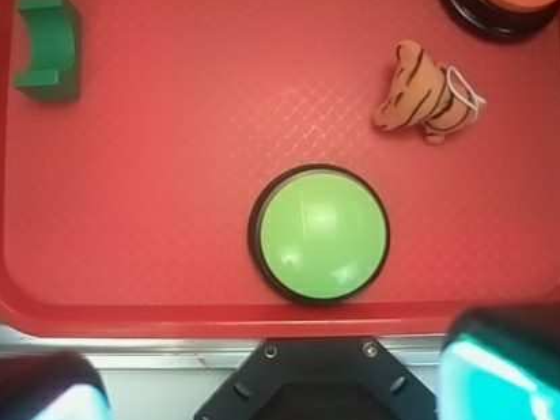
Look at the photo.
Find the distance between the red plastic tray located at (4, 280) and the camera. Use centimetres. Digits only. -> 27.8
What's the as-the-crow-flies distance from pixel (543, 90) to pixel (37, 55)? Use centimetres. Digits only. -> 33.6
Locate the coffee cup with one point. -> Coffee cup not found.
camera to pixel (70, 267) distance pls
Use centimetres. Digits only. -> 28.4
